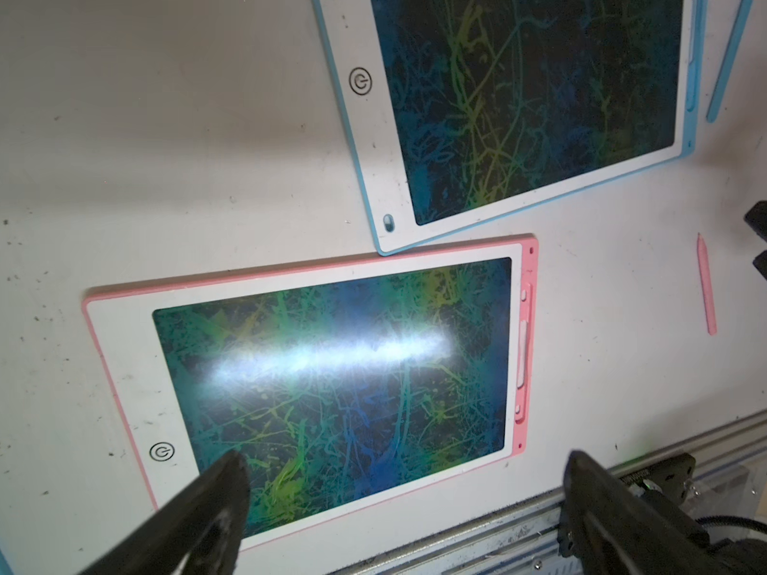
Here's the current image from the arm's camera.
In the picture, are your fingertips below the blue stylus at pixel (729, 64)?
Yes.
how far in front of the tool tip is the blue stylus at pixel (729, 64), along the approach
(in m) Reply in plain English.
The remaining forward travel before the fingers are even with the blue stylus at pixel (729, 64) is 0.259 metres.
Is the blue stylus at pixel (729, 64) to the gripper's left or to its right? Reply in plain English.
Measured against the claw, the blue stylus at pixel (729, 64) lies right.
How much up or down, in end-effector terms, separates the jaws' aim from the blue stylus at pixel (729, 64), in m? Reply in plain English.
In the end effector's frame, the blue stylus at pixel (729, 64)'s up/down displacement from the approach line is 0.123 metres up.
